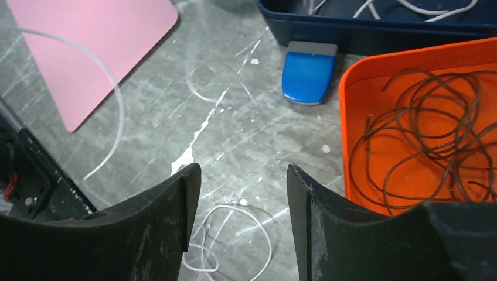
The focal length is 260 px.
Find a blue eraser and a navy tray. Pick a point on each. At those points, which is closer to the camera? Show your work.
Blue eraser: at (311, 57), depth ≈ 21.8 cm
Navy tray: at (366, 36), depth ≈ 18.7 cm
Comparison: 18.7 < 21.8
Answer: navy tray
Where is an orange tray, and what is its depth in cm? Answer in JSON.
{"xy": [466, 57], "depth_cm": 17.1}
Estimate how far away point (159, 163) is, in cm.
28.7
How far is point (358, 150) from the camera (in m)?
0.216
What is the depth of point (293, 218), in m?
0.123
